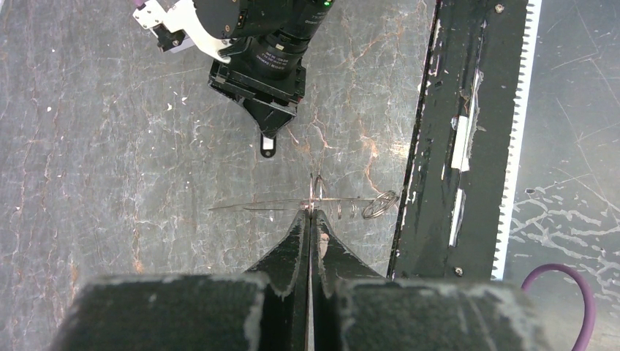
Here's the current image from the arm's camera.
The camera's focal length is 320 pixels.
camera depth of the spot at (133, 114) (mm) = 469
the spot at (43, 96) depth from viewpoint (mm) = 493
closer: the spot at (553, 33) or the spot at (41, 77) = spot at (553, 33)
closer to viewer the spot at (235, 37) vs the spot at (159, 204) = spot at (235, 37)
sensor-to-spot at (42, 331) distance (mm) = 439
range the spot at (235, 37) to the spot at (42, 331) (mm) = 500
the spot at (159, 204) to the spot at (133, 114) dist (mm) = 144
